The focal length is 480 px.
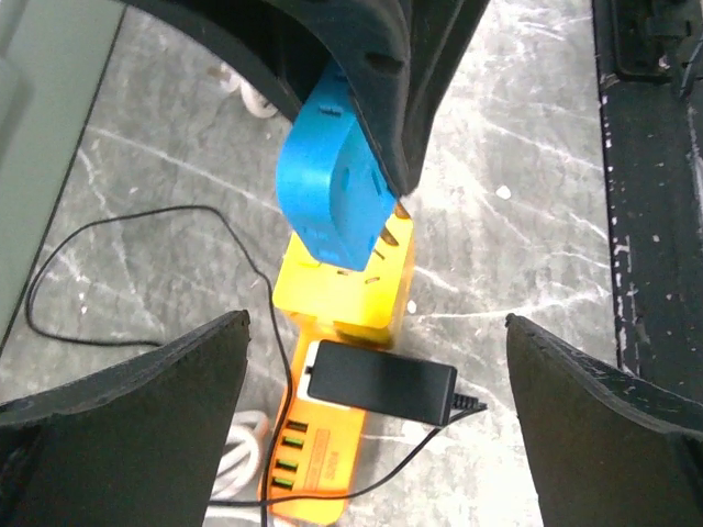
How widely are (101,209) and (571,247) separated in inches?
13.48

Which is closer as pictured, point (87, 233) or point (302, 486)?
point (302, 486)

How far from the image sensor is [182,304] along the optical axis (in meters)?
0.338

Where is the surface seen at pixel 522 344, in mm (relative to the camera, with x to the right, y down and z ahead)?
(46, 22, 124)

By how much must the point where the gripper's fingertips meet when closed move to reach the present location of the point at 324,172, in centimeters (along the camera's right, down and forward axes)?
(-1.5, -4.2, -2.6)

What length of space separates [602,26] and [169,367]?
16.20 inches

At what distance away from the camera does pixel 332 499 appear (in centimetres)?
25.7

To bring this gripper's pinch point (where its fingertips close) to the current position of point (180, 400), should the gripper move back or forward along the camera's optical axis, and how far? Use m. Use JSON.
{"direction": "back", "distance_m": 0.043}

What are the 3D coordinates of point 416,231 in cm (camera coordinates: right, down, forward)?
(4.7, -2.3, 33.2)

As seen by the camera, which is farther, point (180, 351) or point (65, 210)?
point (65, 210)

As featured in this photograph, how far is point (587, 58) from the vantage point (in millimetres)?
358

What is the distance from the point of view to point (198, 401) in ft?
0.379

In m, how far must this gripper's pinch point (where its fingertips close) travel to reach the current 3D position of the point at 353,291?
0.081

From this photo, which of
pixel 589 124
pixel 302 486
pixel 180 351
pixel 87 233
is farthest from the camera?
pixel 87 233

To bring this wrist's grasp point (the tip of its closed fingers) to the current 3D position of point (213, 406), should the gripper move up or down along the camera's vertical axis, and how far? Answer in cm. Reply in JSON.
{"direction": "down", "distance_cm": 1.8}

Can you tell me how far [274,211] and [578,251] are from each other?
21.7 centimetres

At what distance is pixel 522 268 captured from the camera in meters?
0.314

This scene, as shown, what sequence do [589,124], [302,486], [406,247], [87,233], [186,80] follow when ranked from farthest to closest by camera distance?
[186,80], [87,233], [589,124], [302,486], [406,247]

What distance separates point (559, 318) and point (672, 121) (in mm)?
177

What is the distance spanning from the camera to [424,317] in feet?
1.027

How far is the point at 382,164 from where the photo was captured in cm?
14.8

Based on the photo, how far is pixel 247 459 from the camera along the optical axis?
0.897 ft

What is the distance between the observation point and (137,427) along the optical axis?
90 millimetres

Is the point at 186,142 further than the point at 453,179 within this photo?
Yes

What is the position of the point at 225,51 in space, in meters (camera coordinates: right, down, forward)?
(-0.030, -0.051, 0.116)

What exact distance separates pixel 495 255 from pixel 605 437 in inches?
10.00
